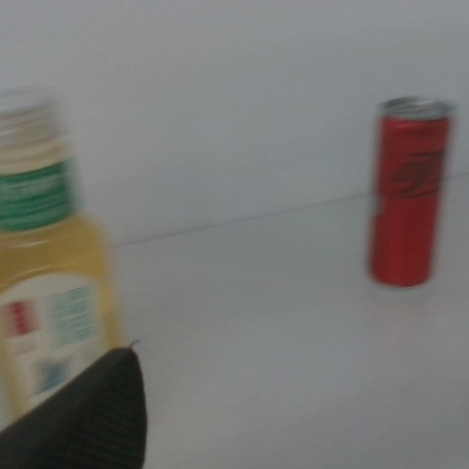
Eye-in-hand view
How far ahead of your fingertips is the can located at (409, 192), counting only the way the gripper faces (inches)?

Approximately 13 in.

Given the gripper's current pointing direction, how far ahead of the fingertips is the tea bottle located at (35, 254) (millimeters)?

Approximately 153 mm.

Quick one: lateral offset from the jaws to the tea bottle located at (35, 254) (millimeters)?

Looks like 128 mm to the left.

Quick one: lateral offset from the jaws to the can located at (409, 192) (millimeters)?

It's 75 mm to the right.

